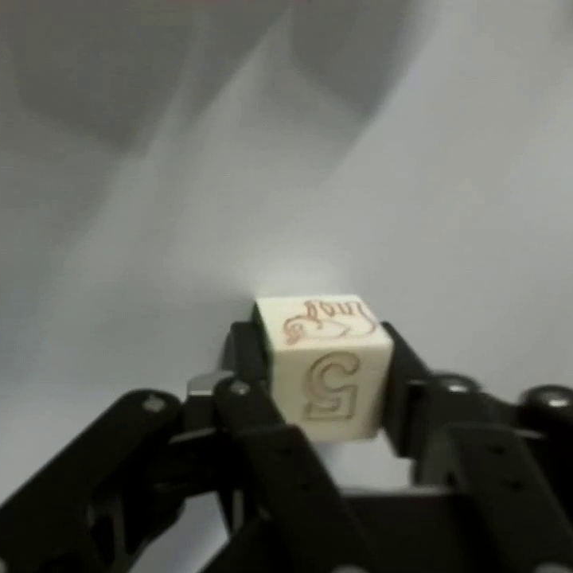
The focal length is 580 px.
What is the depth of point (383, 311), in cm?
18.5
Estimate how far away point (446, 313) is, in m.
0.192
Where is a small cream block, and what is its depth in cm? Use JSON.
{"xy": [329, 391], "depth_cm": 14.8}
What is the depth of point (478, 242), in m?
0.184
